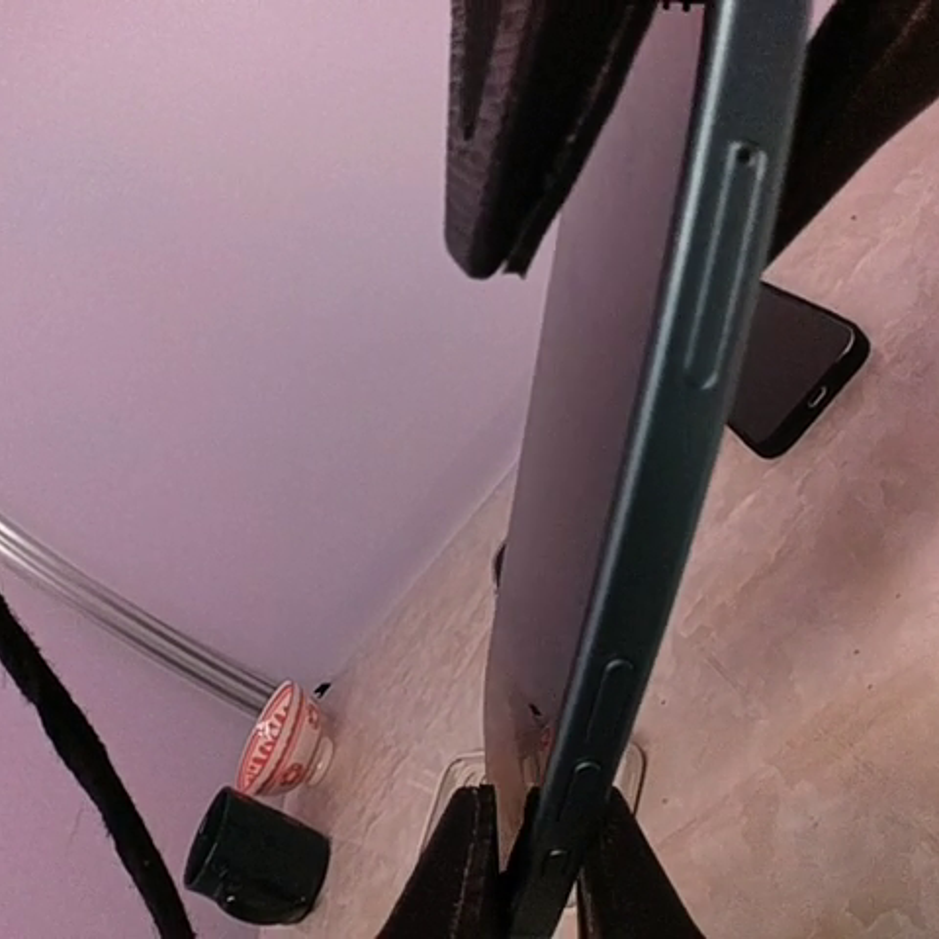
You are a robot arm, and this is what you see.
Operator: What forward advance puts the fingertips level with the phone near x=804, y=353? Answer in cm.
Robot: 23.1
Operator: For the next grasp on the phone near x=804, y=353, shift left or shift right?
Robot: right
